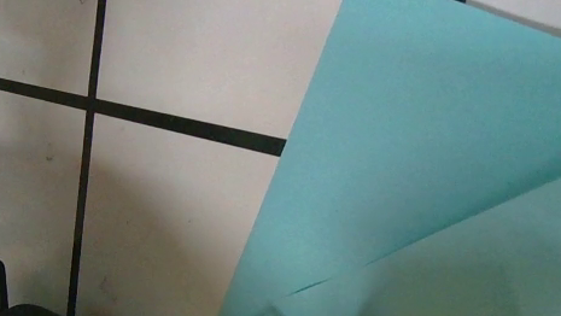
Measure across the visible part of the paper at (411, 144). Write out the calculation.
True span ≈ 4.7 cm
Edges: (340, 10), (453, 223)
Span in the image = √((453 - 340)² + (223 - 10)²) = 241 px
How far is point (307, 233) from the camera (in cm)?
10.0
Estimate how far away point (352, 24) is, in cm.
9.3
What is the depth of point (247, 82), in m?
0.11
